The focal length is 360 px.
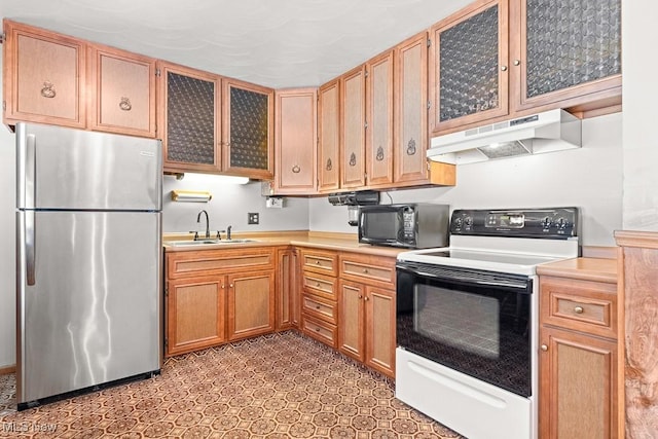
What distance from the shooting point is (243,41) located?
2.55 metres

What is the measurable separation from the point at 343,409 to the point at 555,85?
6.82 feet

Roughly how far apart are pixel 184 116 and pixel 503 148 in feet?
7.96

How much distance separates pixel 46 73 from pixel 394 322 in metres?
2.84

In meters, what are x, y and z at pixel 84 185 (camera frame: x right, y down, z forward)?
(-1.52, -0.21, 2.25)

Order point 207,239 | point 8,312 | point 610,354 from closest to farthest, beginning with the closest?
point 610,354 < point 8,312 < point 207,239

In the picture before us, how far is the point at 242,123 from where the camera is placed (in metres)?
3.31

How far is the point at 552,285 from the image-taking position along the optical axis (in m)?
1.55

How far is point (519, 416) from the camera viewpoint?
1591 mm

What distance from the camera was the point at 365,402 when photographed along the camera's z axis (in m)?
2.17

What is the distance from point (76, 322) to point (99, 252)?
445 mm

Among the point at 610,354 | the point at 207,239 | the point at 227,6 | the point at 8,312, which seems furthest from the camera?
the point at 207,239

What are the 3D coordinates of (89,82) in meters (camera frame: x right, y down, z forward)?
(-1.70, -0.97, 2.57)

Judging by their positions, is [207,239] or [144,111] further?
[207,239]

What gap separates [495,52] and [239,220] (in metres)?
2.64

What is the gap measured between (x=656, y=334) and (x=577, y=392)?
441 mm

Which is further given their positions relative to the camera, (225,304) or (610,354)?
(225,304)

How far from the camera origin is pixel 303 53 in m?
2.75

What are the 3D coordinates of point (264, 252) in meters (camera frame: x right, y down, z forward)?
(-0.58, 0.30, 3.25)

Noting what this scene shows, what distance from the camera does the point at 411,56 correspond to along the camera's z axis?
2.53 meters

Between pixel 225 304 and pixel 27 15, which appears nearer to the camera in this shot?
pixel 27 15

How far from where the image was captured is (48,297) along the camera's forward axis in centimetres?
216

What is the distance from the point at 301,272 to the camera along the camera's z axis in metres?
3.27
